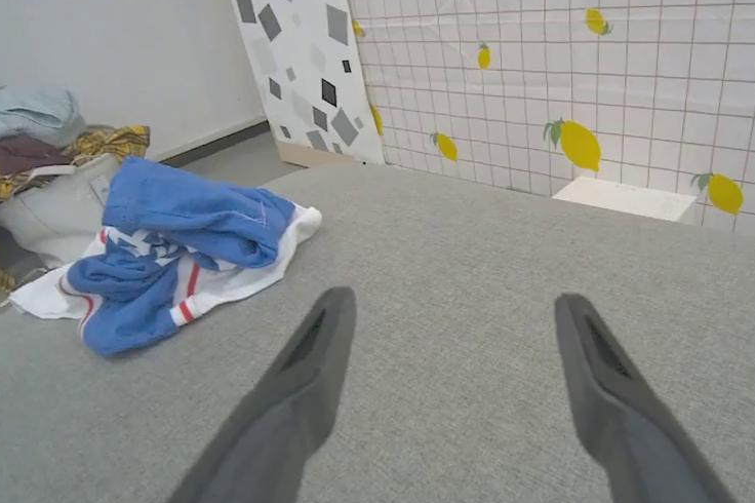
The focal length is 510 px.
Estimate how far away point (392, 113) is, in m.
1.212
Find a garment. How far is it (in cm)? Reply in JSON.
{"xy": [35, 111], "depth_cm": 116.1}
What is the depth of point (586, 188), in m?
0.911
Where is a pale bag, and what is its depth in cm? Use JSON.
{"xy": [48, 216], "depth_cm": 122.0}
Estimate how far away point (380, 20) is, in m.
1.090
